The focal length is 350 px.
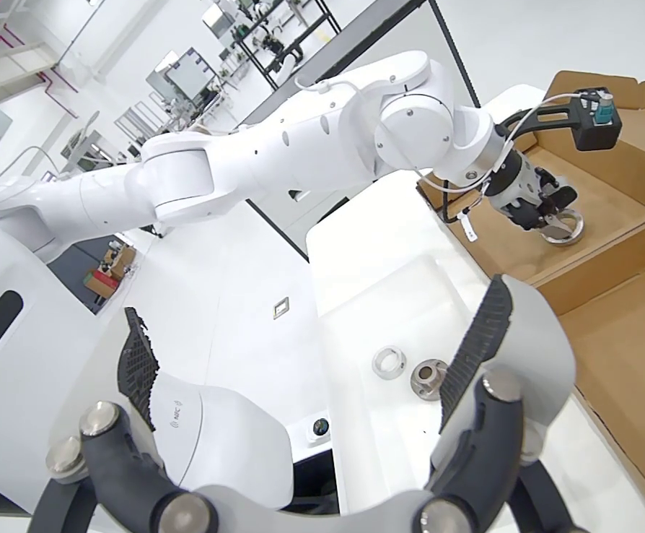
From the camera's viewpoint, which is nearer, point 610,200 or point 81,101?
point 610,200

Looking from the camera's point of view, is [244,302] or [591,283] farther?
[244,302]

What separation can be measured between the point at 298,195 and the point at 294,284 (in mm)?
1206

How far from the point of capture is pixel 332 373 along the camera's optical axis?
502 mm

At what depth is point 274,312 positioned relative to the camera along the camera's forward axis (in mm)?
2272

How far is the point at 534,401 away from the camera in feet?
0.253

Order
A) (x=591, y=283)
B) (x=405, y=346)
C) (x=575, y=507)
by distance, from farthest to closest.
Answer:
(x=405, y=346) → (x=591, y=283) → (x=575, y=507)

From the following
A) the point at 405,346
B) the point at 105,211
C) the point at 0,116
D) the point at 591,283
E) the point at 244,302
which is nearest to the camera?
the point at 591,283

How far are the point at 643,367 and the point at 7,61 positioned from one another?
7556mm

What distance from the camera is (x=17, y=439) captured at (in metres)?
0.288

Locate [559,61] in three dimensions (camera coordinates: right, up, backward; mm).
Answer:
(1333, 1170, -1944)

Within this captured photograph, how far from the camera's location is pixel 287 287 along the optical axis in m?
2.354

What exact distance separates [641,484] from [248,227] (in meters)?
3.540

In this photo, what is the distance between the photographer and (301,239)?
1281mm

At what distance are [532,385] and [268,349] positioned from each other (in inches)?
81.93

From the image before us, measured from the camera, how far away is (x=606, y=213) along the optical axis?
1.458ft

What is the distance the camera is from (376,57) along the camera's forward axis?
0.921 m

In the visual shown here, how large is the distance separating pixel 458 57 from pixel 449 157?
0.798 metres

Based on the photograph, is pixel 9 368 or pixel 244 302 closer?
pixel 9 368

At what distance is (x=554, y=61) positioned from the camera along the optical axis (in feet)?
6.462

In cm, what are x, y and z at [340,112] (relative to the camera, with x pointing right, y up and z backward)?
(1.3, 14.5, -33.1)

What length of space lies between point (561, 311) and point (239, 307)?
244.6cm

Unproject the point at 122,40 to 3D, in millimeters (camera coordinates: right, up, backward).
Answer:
(-3161, 3521, -5367)
